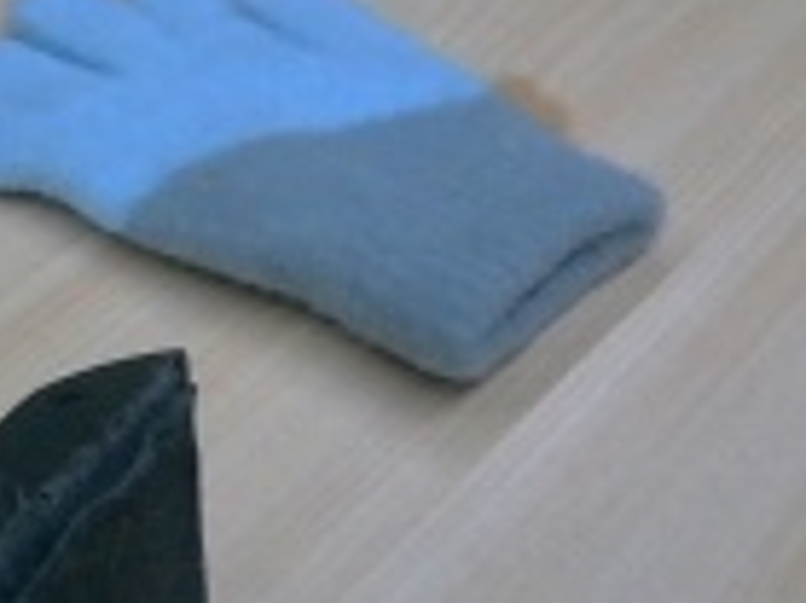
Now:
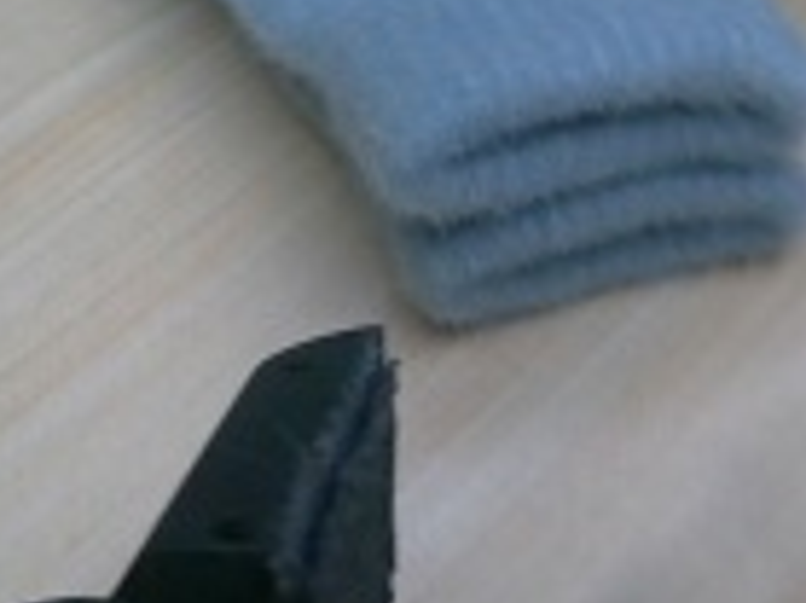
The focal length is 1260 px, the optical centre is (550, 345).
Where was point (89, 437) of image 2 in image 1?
hidden
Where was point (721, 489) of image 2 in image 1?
[655, 548]
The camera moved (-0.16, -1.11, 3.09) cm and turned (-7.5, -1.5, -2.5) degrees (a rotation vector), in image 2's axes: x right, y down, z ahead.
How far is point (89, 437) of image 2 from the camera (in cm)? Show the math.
In image 1: hidden, so can't triangulate
Depth by eye ≈ 14.7 cm
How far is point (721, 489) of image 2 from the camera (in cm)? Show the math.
In image 1: (655, 548)
Lens distortion: small
Without the rotation = (655, 548) rotated by (7.5, 1.5, 2.5) degrees = (682, 387)
Disparity in y = 387 - 489 = -102 px
Pixels from centre = 387 - 345 = 42 px
Depth = (focal length × move down - pixels from centre × move ahead) / disparity = (1260 × (-1.11) - 42 × 3.09) / (-102) = (-1398.6 - 129.78) / (-102) = -1528.38 / (-102) = 15.0 cm
